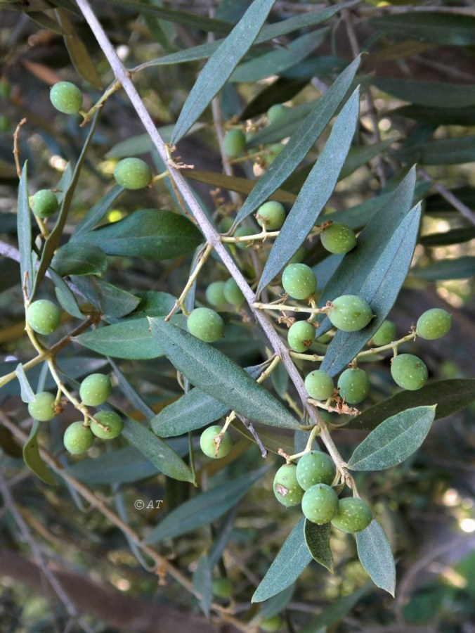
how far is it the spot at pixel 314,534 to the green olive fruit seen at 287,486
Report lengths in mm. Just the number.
14
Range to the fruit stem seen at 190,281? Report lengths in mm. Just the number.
276
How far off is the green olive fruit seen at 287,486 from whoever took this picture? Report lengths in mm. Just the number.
257
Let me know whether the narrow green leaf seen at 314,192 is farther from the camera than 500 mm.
No.
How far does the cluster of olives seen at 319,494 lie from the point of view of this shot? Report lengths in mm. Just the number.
237
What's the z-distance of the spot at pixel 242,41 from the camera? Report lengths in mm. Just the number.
288
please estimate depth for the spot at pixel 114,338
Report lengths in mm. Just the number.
292
